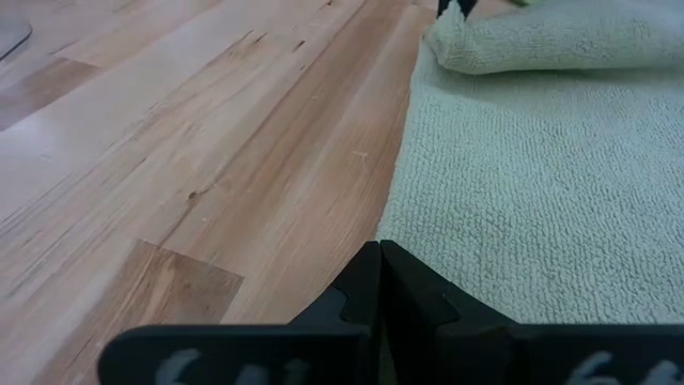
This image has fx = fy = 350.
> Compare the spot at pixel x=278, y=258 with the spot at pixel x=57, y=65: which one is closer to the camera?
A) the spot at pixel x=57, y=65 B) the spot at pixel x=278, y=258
B)
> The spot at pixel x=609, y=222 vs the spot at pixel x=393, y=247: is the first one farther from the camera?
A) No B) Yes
B)
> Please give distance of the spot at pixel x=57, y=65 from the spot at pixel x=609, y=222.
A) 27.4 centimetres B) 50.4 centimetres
A)
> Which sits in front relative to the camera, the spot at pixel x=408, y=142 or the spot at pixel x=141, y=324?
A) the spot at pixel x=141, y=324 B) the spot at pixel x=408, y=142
A)
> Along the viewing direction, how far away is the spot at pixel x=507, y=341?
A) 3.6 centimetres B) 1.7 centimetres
A)
